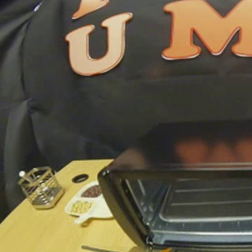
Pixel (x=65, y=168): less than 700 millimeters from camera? nope
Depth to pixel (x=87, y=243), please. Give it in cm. 41.3 centimeters
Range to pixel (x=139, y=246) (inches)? 13.0 inches
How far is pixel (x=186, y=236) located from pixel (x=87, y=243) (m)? 0.217 meters
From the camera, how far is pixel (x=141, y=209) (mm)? 316 millimeters
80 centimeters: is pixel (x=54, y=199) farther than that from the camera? nope
